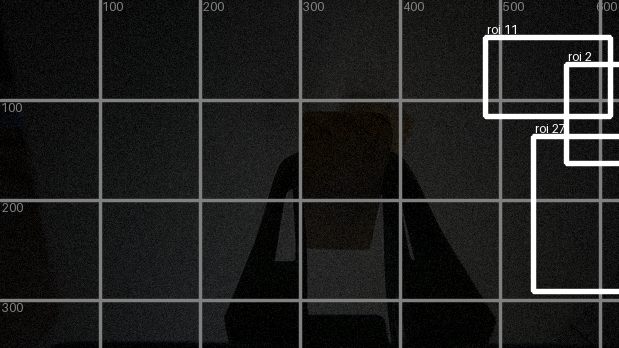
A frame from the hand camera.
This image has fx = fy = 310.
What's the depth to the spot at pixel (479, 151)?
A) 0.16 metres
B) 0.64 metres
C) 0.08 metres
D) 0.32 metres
D

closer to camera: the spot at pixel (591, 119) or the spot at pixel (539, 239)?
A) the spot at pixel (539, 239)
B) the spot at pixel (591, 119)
B

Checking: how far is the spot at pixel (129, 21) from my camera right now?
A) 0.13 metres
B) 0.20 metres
B

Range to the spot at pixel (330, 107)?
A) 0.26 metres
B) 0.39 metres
A

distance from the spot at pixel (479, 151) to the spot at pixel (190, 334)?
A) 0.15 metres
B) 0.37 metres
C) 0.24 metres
B

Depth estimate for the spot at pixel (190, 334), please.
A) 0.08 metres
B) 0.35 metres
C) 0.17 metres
B

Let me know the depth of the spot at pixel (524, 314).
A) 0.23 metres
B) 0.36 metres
B

